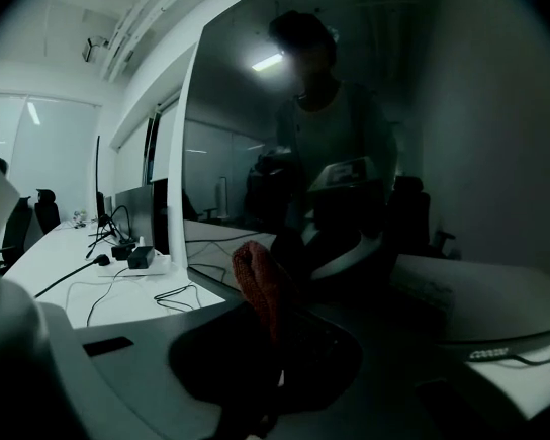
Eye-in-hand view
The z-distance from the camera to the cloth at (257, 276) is ninety millimetres.
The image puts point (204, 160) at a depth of one hundred twenty-four millimetres.
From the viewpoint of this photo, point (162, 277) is three hundred thirty-one millimetres away.
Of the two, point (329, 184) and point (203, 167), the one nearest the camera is point (329, 184).
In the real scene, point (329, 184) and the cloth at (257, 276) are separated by sixty-eight millimetres, point to point.
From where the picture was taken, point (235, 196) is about one hundred eleven millimetres away.
